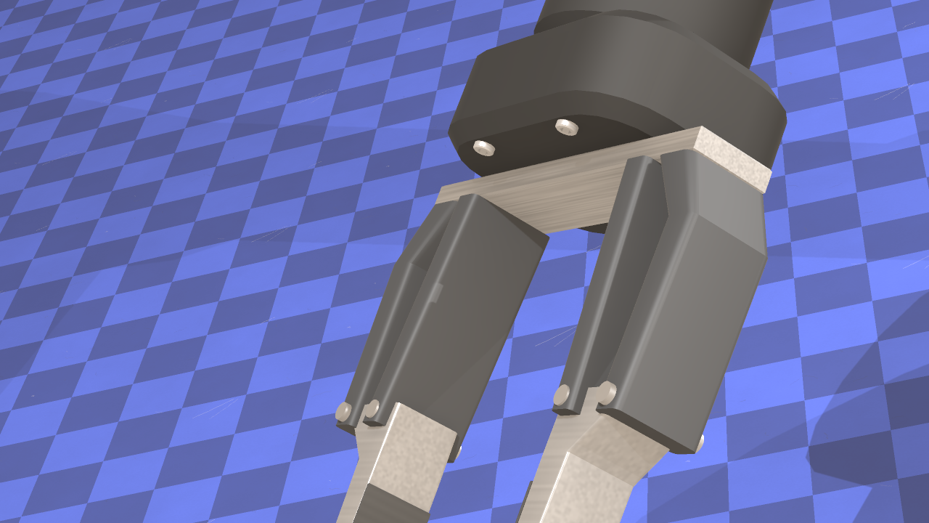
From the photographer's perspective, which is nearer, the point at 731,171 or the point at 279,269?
the point at 731,171

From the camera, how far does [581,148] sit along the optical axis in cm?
49.6

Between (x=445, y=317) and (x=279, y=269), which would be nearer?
(x=445, y=317)

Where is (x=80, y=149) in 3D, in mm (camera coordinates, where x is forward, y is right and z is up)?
(1431, -245, 72)

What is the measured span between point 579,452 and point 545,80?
0.289 ft

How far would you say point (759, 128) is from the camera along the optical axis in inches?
19.17

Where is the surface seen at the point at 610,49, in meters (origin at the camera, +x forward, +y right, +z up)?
(0.478, 0.031, 0.045)

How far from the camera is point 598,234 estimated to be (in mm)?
1129

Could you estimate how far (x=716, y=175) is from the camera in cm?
45.9

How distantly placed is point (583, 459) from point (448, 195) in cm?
11.4

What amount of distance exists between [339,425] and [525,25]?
34.60 inches

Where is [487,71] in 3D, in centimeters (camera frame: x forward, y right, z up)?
(51.6, 0.5, 4.4)

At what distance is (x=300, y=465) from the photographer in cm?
102.4

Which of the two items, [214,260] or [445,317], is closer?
[445,317]

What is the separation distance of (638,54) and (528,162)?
0.050 meters

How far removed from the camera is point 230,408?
3.569 ft

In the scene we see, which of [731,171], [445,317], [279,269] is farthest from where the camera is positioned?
[279,269]

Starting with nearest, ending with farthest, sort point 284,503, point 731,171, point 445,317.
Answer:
point 731,171 < point 445,317 < point 284,503

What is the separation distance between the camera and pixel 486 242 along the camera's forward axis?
1.737 ft

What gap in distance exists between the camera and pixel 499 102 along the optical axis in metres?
0.503

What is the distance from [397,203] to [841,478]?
399 mm

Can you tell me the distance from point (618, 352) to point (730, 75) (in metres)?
0.075

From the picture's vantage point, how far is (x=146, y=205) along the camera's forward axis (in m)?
1.324
